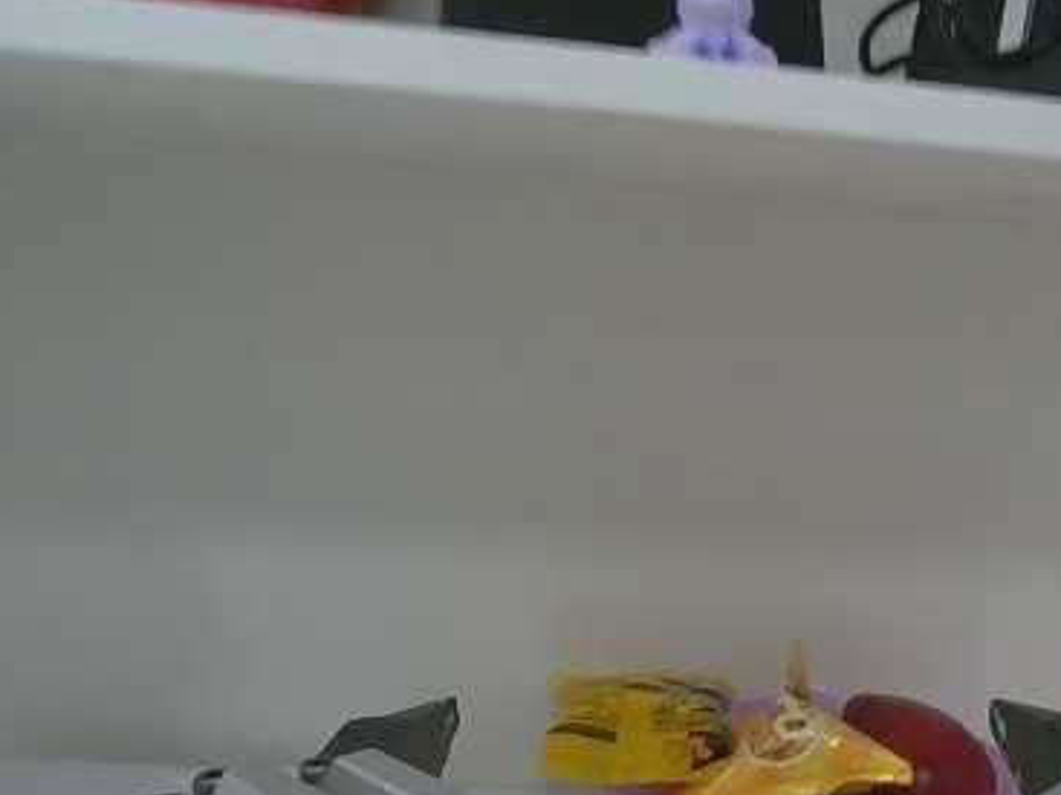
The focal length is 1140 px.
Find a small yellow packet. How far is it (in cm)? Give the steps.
Pixel: (631, 729)
Edges: (547, 729), (729, 729)
Size in pixels = 729 - 547 = 182 px
Actual size ~ 8.3 cm
Distance = focal length * actual size / size in pixels = 1140 * 8.3 / 182 = 52.0 cm
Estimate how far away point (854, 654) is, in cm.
63.7
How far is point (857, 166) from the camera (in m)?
0.434
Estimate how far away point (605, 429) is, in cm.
59.5
